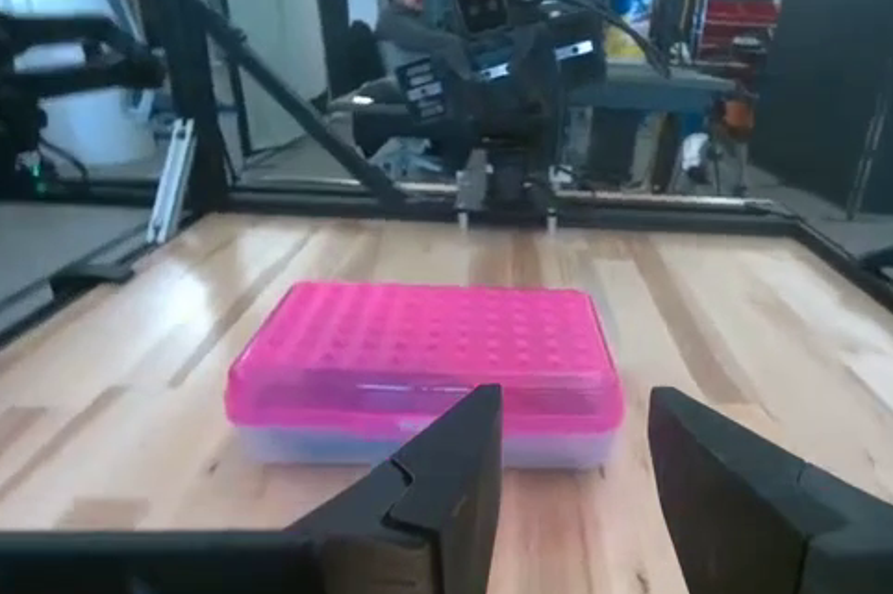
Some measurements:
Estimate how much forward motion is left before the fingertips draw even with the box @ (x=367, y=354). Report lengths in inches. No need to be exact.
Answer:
Around 8 in.
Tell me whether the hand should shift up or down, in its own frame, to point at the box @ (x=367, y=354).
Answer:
Down.
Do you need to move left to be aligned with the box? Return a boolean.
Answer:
True
